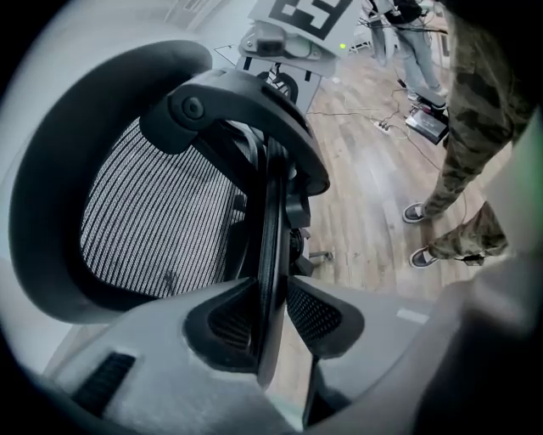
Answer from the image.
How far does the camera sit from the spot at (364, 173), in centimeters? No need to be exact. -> 84 cm, roughly.
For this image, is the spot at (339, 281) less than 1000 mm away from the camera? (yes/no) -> yes
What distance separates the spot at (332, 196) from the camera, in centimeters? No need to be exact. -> It's about 98 cm away.
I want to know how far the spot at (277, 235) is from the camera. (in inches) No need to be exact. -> Somewhere near 4 in.
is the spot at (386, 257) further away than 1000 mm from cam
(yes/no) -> no
